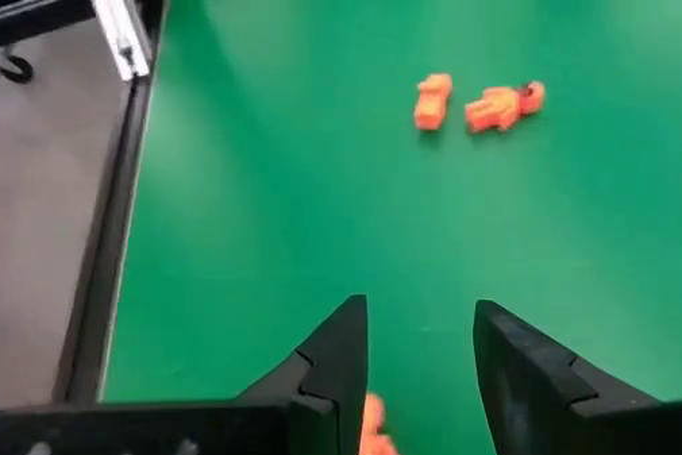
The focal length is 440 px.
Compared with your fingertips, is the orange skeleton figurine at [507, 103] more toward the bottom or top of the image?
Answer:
top
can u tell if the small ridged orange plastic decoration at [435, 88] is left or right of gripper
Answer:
right
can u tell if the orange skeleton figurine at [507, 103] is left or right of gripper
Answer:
right
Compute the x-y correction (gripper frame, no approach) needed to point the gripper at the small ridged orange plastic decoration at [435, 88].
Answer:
right by 1.6 cm / up by 5.2 cm
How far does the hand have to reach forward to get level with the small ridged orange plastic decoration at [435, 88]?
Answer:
about 12.9 cm
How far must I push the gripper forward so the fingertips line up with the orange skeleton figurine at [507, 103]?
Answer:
about 11.5 cm
